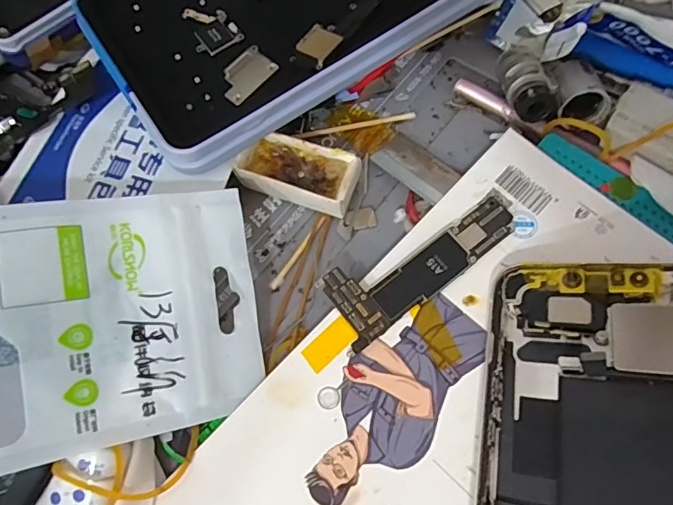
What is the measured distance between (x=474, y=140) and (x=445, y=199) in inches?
1.50

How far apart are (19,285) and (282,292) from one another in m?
0.089

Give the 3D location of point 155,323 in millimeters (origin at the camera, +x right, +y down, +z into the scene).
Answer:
(-62, 24, 165)

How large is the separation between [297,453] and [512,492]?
6.9 cm

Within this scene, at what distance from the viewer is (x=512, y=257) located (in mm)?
189

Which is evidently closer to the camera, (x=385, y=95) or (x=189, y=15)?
(x=189, y=15)

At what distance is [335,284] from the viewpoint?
182 mm

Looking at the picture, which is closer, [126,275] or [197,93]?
[126,275]

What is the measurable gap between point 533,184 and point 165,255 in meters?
0.145

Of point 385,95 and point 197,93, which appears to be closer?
point 197,93

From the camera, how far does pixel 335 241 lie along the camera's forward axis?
0.201 meters

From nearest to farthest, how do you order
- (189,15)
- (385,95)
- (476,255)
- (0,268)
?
1. (0,268)
2. (476,255)
3. (189,15)
4. (385,95)

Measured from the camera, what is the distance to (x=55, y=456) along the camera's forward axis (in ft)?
0.488

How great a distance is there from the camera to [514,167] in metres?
0.200

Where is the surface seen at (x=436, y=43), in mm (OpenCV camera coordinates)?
(49, -103, 239)

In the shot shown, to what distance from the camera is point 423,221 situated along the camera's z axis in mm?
196

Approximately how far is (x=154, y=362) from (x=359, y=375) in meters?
0.071

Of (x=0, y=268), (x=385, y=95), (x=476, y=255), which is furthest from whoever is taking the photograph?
(x=385, y=95)

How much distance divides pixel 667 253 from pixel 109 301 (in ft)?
0.666

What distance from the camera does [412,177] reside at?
0.206m

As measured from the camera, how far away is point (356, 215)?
0.204m

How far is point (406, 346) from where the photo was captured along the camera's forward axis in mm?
178

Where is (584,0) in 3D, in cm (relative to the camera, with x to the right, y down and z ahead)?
(11.6, -11.8, 23.0)
